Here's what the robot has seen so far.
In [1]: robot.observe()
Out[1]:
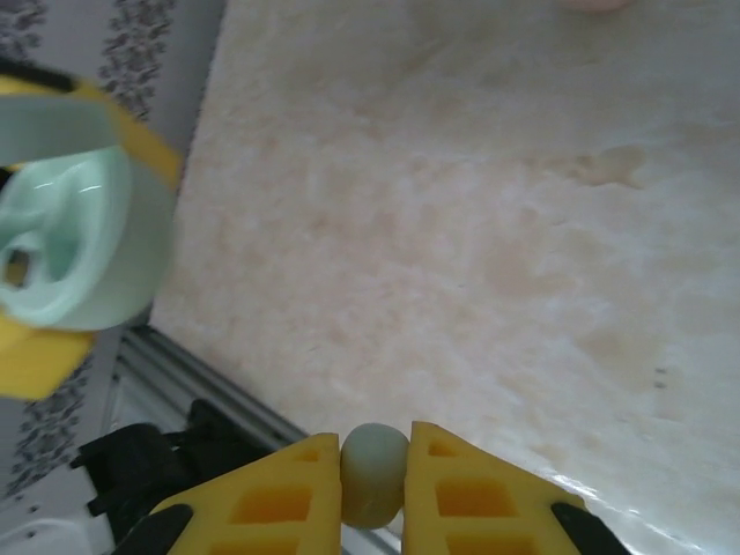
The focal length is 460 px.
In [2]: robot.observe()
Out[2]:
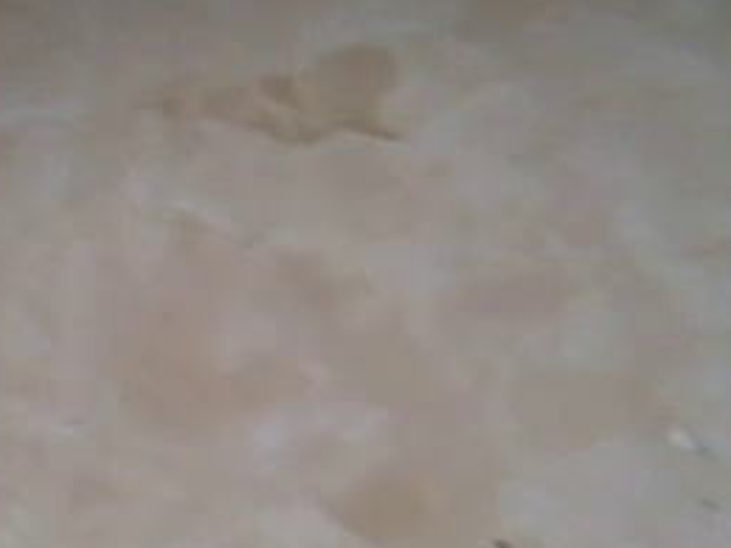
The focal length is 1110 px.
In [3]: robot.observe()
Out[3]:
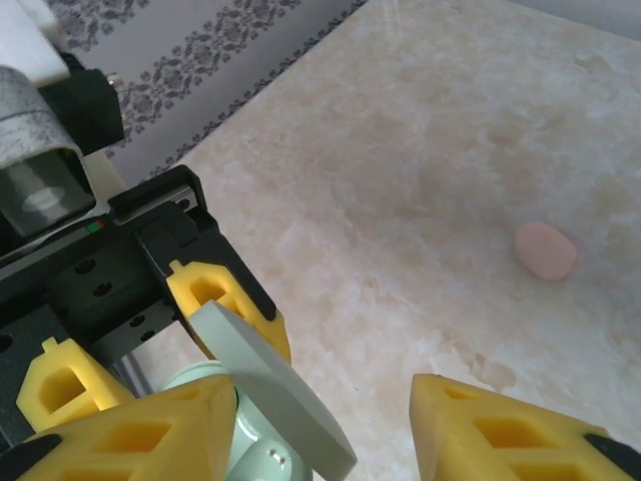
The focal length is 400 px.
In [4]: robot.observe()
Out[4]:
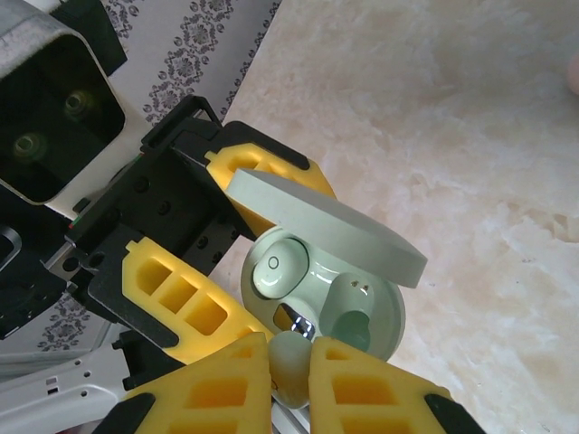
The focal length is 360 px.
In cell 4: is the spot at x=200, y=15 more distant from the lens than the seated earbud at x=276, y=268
Yes.

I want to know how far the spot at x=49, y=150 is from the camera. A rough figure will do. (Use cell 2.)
Somewhere near 353 mm.

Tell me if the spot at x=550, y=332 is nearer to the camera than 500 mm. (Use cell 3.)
Yes.

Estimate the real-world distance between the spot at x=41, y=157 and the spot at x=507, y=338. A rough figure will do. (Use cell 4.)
approx 348 mm

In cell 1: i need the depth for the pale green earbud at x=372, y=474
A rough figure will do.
I'd say 81 mm.

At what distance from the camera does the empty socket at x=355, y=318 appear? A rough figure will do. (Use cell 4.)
106 mm, roughly.

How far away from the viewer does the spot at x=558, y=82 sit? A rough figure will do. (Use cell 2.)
294 mm from the camera.

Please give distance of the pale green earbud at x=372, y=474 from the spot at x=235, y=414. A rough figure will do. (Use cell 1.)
Roughly 450 mm in a straight line.

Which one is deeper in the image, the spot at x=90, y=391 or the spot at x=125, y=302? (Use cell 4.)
My answer is the spot at x=90, y=391.

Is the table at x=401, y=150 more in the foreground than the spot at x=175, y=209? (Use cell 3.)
No.

